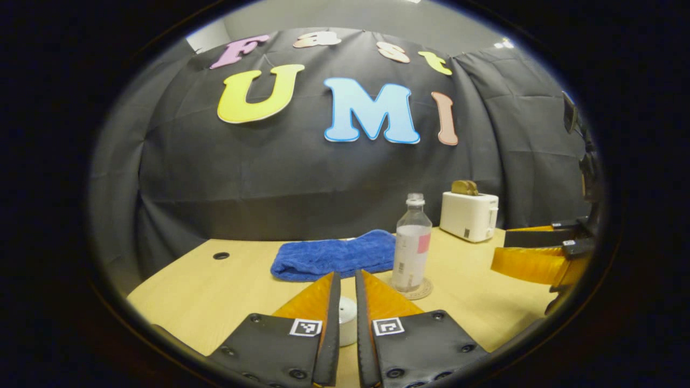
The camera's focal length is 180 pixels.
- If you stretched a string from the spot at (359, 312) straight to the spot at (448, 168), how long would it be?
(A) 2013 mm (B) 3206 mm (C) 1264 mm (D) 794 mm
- (D)
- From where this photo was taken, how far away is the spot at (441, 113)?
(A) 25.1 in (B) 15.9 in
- (A)
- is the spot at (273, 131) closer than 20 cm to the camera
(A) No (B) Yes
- (A)
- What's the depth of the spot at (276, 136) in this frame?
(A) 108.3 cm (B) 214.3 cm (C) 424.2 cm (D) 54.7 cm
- (D)
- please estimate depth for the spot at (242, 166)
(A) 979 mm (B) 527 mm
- (B)
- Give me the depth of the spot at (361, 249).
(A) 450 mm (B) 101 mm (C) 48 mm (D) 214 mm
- (A)
